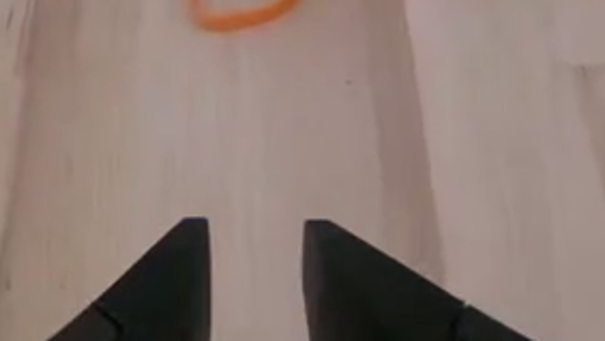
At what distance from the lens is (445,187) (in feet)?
0.69

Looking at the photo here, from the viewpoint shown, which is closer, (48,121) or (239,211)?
(239,211)

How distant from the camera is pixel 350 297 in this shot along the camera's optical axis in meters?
0.08

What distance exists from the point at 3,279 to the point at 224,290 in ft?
0.24

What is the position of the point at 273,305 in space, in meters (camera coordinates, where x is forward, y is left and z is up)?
(0.202, 0.009, -0.038)

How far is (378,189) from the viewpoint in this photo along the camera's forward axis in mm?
212

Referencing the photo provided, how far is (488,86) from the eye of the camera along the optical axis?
222 millimetres

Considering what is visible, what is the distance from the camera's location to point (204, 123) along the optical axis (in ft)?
0.75

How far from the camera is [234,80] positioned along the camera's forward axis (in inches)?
9.15

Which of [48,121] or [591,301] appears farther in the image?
[48,121]

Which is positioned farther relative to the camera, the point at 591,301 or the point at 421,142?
the point at 421,142

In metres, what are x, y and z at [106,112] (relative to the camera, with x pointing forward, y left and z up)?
(0.233, 0.068, 0.020)

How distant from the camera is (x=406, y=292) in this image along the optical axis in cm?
8.1

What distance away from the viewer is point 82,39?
0.25m

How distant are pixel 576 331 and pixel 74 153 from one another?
0.518 feet

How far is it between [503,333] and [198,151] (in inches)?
6.37

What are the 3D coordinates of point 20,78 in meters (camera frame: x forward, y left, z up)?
(0.243, 0.104, 0.034)

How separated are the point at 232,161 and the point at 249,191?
0.039 ft

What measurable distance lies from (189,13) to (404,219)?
0.11 metres

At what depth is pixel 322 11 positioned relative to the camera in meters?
0.24

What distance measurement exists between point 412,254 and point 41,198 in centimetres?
11.9
